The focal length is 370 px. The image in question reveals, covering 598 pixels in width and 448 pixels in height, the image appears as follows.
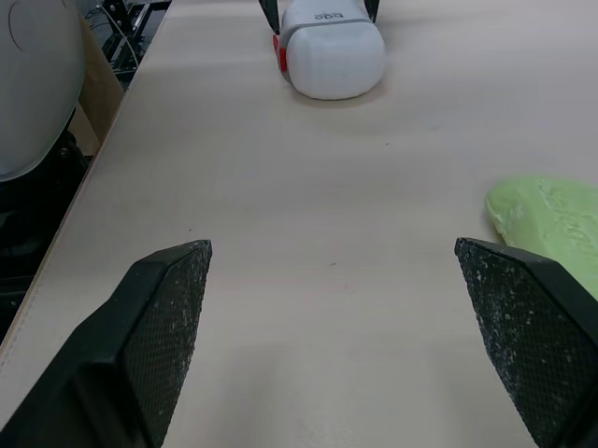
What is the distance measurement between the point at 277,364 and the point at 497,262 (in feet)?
0.24

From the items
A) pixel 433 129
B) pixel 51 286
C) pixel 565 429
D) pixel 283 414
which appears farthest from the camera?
pixel 433 129

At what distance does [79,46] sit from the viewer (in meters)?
0.24

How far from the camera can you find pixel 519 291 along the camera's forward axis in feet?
0.24

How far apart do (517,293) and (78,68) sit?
268 mm

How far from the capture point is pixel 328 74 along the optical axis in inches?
9.48

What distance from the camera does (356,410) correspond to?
11.3cm

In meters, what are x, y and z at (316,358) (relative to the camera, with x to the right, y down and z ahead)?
(0.005, 0.046, 0.124)

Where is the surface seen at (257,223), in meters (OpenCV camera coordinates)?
(-0.021, 0.000, 0.175)

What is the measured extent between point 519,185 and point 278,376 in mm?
143

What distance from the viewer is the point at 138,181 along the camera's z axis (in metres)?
0.21

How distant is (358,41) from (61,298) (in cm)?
22.0

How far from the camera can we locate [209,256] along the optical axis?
0.10 meters

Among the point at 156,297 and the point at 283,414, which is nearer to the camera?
the point at 156,297

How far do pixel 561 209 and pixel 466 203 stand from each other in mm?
39

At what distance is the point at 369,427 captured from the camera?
0.11m

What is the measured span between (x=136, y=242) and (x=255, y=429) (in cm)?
10.6

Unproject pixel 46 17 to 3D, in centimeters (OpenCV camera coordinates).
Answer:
(-14.0, -11.4, 19.8)

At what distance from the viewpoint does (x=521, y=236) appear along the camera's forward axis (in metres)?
0.15

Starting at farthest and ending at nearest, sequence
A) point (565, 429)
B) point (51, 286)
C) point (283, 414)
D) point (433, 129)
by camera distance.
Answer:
point (433, 129) > point (51, 286) > point (283, 414) > point (565, 429)

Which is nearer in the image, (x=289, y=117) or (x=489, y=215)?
(x=489, y=215)

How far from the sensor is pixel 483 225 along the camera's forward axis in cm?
16.3

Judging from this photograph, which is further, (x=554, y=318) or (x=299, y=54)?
(x=299, y=54)
